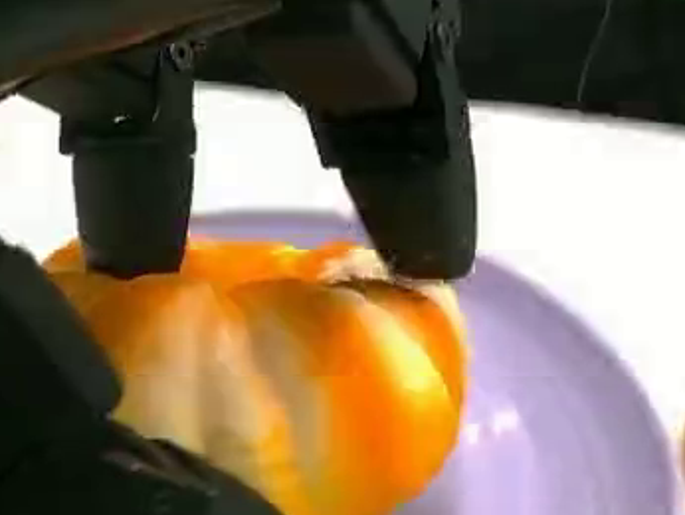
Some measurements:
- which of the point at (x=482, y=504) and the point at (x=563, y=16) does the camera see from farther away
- the point at (x=563, y=16)
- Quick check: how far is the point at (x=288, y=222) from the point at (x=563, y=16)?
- around 55 centimetres
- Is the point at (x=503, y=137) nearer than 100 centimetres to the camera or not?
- yes
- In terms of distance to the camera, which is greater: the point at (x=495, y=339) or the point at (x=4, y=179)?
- the point at (x=4, y=179)
